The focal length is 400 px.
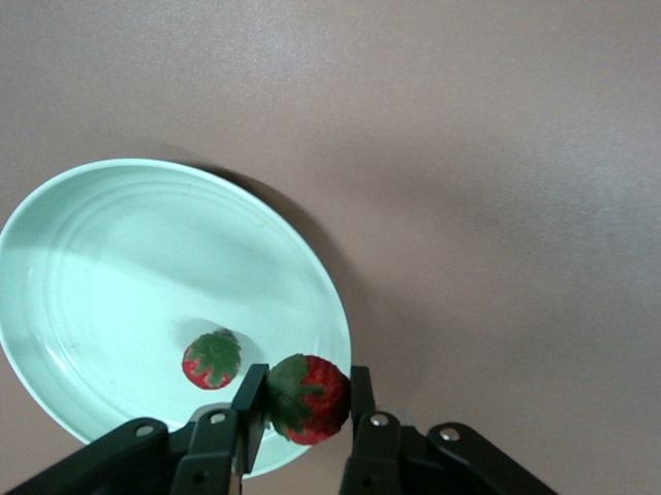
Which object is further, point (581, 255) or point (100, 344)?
point (100, 344)

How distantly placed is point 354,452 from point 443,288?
132 millimetres

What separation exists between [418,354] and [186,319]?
137 millimetres

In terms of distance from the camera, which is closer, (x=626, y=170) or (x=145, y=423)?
(x=145, y=423)

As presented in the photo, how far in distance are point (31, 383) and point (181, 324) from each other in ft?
0.310

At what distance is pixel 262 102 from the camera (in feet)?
0.629

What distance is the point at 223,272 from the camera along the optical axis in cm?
22.1

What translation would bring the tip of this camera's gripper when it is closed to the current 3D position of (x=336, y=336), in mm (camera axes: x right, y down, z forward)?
(12, -18, 47)

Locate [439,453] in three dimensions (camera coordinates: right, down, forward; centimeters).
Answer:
(2.8, 5.3, 10.4)

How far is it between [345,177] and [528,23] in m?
0.103

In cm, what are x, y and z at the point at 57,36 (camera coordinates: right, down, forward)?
(-13.2, -10.3, 19.0)

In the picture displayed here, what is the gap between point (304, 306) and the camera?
221 mm

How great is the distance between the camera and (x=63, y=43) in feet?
0.627

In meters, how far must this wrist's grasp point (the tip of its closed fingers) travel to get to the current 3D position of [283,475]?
0.149

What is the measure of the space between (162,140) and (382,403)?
0.196 meters

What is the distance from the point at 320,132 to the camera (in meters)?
0.194

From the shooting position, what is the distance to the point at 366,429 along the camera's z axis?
113 mm

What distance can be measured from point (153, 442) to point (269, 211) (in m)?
0.104

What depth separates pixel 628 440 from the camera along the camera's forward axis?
0.782 feet

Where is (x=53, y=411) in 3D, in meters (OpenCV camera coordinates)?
(-0.170, 0.097, 0.240)

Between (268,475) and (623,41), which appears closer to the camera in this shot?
(623,41)

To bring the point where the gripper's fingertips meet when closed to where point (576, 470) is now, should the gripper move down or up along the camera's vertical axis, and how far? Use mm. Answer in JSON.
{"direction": "down", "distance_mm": 76}

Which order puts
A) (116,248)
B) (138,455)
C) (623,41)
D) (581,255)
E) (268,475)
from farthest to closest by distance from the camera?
(268,475), (116,248), (581,255), (623,41), (138,455)

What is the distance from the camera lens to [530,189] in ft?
0.636

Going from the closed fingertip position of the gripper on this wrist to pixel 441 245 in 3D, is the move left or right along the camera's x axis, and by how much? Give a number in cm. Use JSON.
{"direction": "right", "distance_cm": 6.6}

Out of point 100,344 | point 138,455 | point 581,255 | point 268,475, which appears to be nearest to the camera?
point 138,455

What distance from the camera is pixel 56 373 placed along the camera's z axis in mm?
243
